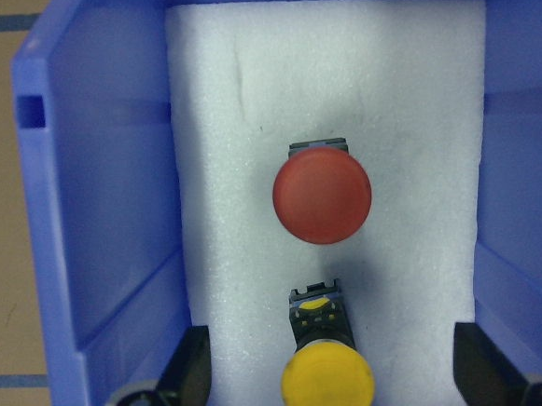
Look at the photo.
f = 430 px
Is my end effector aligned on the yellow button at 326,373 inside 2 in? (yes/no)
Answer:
yes
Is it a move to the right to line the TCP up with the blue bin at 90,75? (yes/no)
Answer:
no
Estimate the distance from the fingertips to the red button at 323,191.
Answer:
2.2 in
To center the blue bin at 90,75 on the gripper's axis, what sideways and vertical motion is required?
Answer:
left 3.5 in; up 3.8 in
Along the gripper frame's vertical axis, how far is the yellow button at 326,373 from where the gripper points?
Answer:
down 0.8 in
